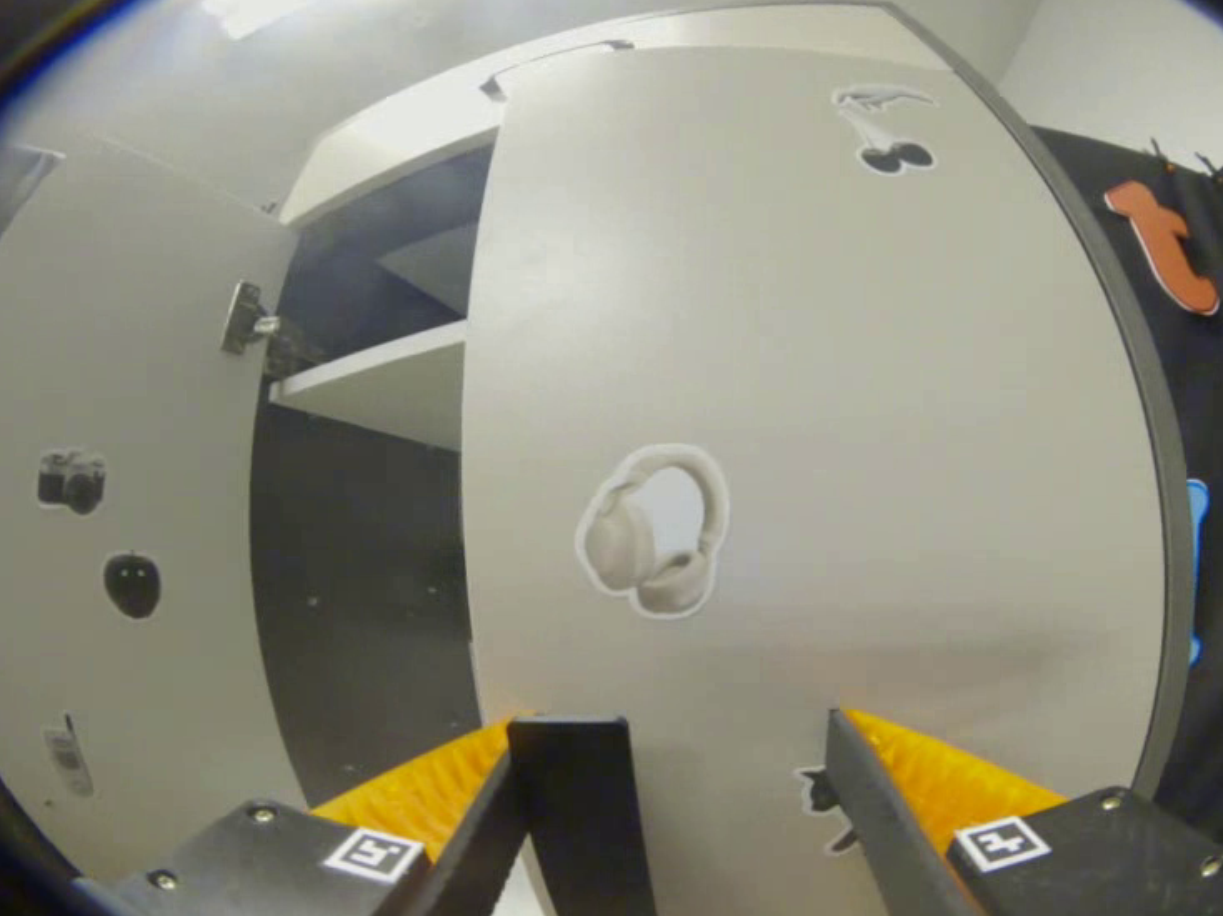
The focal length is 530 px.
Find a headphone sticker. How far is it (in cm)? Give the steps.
Location: (668, 580)
Edges: (585, 512), (720, 542)
Span in the image = √((720 - 585)² + (542 - 512)²) = 138 px
Physical span ≈ 4.4 cm
Distance = focal length × physical span / span in the image = 530 × 4.4 / 138 = 16.9 cm
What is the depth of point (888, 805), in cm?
9.2
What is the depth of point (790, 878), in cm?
14.0
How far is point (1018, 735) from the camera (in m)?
0.136
